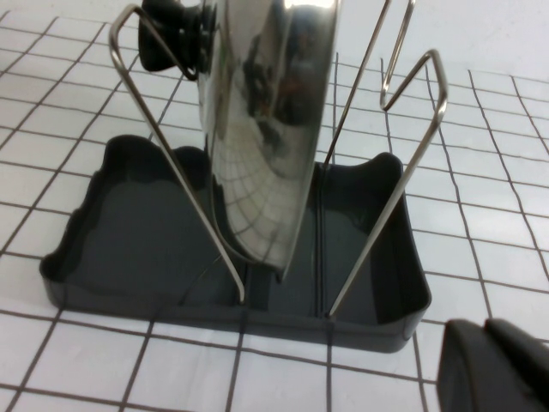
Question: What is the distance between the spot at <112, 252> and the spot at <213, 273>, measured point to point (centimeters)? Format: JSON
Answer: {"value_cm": 6.2}

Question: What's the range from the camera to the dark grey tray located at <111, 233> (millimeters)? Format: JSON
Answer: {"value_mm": 327}

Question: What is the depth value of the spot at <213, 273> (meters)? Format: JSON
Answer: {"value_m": 0.314}

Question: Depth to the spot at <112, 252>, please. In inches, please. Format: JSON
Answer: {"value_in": 12.4}

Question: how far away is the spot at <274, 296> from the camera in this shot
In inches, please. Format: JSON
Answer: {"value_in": 12.2}

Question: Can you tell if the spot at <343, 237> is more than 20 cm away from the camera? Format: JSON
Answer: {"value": true}

